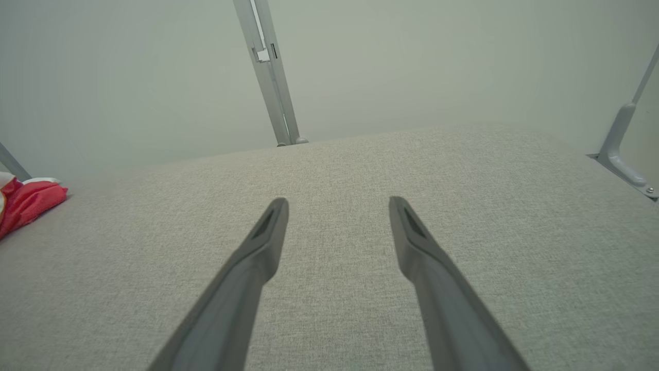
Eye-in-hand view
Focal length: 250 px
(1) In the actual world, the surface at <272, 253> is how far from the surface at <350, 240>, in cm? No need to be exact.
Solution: 16
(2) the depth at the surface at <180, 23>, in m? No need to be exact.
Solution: 0.57
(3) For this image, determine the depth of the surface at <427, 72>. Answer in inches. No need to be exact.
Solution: 24
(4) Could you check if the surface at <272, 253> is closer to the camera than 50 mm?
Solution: No
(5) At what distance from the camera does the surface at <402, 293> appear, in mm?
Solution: 193
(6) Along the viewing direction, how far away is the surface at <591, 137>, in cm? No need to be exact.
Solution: 70
